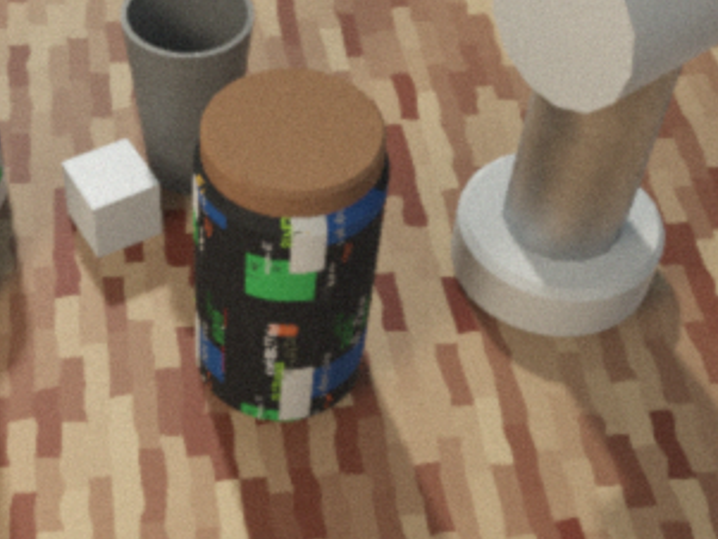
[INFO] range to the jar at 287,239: 0.52 m
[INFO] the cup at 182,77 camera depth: 0.64 m
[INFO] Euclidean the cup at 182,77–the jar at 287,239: 0.15 m
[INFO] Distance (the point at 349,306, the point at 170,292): 0.13 m
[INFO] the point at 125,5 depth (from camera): 0.65 m
